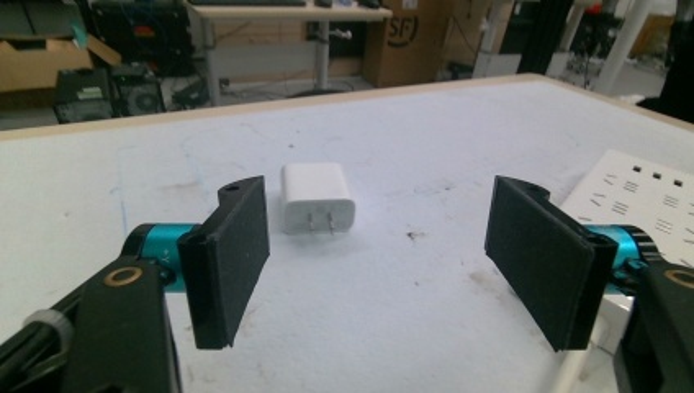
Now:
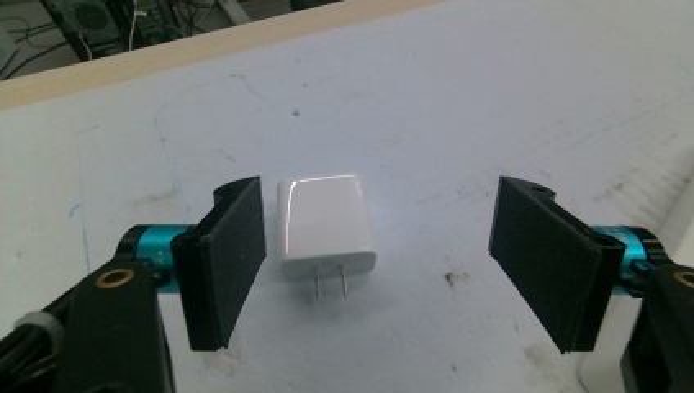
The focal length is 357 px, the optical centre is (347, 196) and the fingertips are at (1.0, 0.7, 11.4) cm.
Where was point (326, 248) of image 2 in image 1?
[318, 196]
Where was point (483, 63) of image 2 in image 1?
[429, 126]
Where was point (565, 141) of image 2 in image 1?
[491, 167]
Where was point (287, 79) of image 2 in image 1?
[284, 128]
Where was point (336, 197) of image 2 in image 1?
[324, 173]
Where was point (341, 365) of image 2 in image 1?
[330, 281]
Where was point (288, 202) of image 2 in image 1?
[289, 174]
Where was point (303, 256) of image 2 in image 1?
[301, 199]
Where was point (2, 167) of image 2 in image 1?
[56, 165]
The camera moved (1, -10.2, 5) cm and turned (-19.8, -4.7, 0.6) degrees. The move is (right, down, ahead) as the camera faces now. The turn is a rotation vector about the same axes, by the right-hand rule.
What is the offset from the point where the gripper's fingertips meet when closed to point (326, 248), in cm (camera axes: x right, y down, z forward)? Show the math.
In image 1: (318, 196)
Lens distortion: small
With the camera's turn undone = (318, 196) rotated by (19.8, 4.7, -0.6) degrees = (346, 68)
Disparity in y = 68 - 248 = -180 px
Pixels from centre = 68 - 196 = -128 px
Depth = (focal length * move down - pixels from centre * move ahead) / disparity = (357 * (-10.2) - (-128) * 5) / (-180) = (-3641.4 - (-640)) / (-180) = -3001.4 / (-180) = 16.7 cm
Right of the camera = (x - centre x) * depth / focal length = (326 - 347) * 16.7 / 357 = -1.0 cm
Down from the camera = (y - centre y) * depth / focal length = (248 - 196) * 16.7 / 357 = 2.4 cm
Offset = (right, down, depth) - fingertips = (-1.0, 2.4, 16.7) - (1.0, 0.7, 11.4) = (-2.0, 1.7, 5.3) cm
Between the fingers? no
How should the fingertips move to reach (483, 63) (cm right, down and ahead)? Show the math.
In image 1: (429, 126)
Lens distortion: small
With the camera's turn undone = (429, 126) rotated by (19.8, 4.7, -0.6) degrees = (474, -23)
Disparity in y = -23 - 63 = -86 px
Pixels from centre = -23 - 196 = -219 px
Depth = (focal length * move down - pixels from centre * move ahead) / disparity = (357 * (-10.2) - (-219) * 5) / (-86) = (-3641.4 - (-1095)) / (-86) = -2546.4 / (-86) = 29.6 cm
Right of the camera ~ 11.4 cm
Down from the camera ~ -11.1 cm
Offset = (right, down, depth) - fingertips = (11.4, -11.1, 29.6) - (1.0, 0.7, 11.4) = (10.4, -11.8, 18.2) cm
Between the fingers? no
